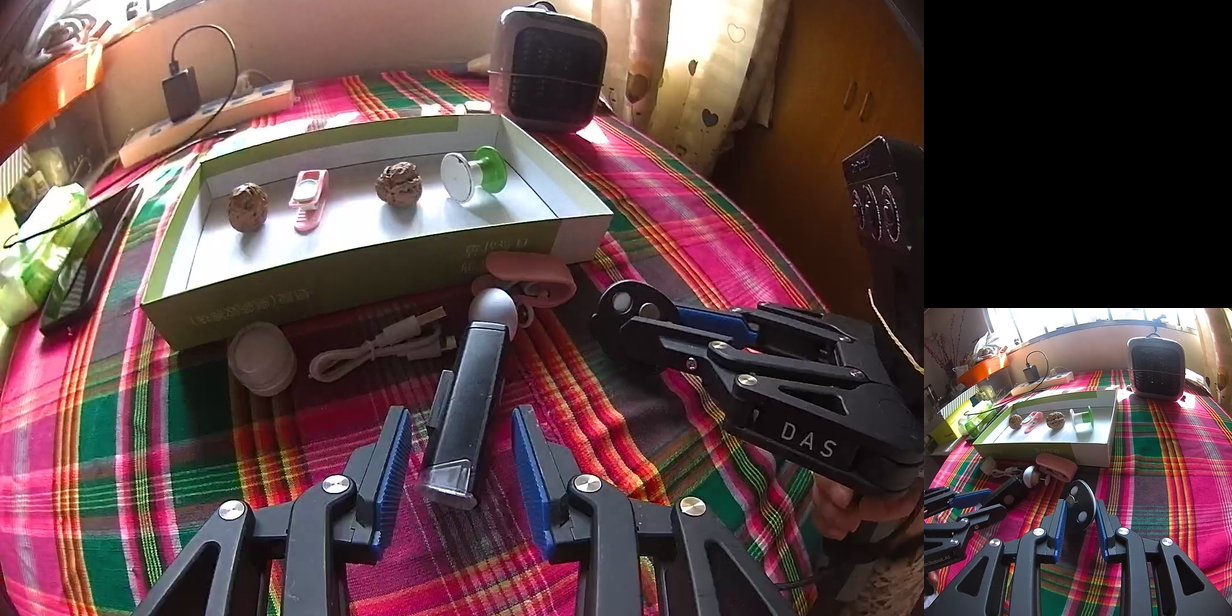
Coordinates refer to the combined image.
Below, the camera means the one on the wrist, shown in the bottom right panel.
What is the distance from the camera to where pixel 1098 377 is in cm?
42.6

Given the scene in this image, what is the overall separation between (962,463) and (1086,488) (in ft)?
1.023

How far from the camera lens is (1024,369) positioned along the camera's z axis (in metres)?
0.440

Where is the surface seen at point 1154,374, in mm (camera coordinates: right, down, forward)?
(140, -165, 208)

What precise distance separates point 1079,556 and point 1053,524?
0.048m

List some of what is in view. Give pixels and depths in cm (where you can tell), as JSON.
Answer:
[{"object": "cluttered shelf", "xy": [961, 386]}, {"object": "black disc", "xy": [1080, 509], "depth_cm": 11.4}]

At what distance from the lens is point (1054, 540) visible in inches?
2.83

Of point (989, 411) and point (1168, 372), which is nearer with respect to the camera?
point (1168, 372)

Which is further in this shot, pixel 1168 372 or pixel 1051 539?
pixel 1168 372

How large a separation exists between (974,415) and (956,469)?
20.9cm

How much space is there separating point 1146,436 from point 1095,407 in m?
0.120

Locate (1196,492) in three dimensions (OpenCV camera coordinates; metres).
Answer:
(0.125, 0.030, 0.113)

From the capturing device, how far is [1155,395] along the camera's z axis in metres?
0.239

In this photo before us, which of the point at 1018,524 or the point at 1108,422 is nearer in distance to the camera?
the point at 1018,524

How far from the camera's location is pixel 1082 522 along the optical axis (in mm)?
110

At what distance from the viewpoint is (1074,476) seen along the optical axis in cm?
16.6

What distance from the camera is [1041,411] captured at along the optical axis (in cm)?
30.2

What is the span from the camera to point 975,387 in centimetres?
43.2
